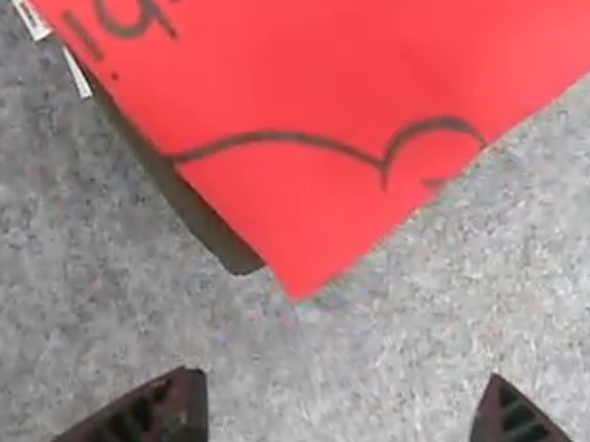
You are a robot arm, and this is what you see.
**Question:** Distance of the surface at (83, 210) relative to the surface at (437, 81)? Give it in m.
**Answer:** roughly 0.10 m

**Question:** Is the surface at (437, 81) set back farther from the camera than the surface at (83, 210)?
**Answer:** no

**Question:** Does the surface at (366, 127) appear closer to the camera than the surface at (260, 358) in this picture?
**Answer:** yes

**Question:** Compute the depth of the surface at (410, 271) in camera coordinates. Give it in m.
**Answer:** roughly 0.25 m

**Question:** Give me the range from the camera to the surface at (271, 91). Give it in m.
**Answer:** roughly 0.18 m

